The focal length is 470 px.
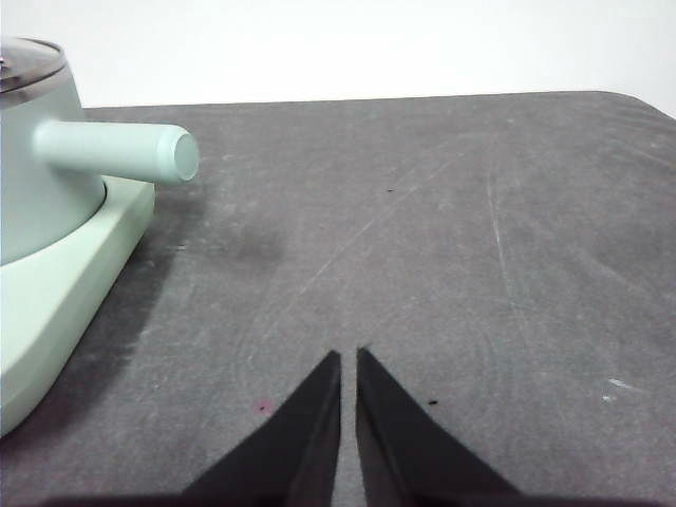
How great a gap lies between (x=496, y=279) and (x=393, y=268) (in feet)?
0.24

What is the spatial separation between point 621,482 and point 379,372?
17.7 cm

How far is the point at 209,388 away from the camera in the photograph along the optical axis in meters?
0.26

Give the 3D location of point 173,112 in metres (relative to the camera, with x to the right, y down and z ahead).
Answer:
(-0.236, -0.191, 0.653)

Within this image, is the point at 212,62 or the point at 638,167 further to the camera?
the point at 212,62

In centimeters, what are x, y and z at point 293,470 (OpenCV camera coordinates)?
(-0.8, 3.3, 7.1)

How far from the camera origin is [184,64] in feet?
2.17

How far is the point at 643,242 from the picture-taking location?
37.8 cm

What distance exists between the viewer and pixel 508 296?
0.33 meters

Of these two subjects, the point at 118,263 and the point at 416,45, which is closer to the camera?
the point at 118,263

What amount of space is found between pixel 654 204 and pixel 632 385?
237 mm

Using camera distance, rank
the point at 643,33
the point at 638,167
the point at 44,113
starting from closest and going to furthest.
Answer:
the point at 44,113
the point at 638,167
the point at 643,33

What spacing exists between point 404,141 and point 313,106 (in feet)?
0.58

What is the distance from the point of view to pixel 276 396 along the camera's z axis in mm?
257

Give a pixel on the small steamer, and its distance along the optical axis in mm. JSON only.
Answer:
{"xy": [37, 158], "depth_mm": 259}

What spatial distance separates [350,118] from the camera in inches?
24.80

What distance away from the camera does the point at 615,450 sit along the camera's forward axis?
0.23 meters

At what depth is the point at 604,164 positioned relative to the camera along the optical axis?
0.50 meters
